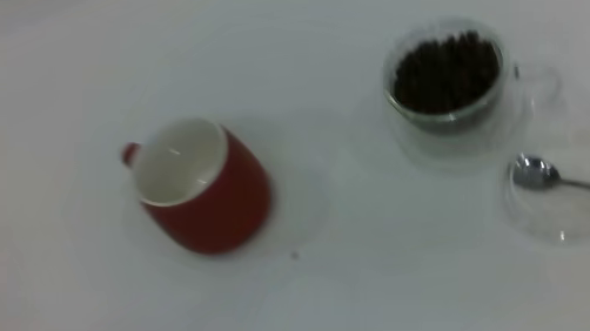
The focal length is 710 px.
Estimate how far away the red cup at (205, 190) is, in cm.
55.2
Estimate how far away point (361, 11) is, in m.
0.656
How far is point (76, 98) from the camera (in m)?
0.722
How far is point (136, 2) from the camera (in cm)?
76.6
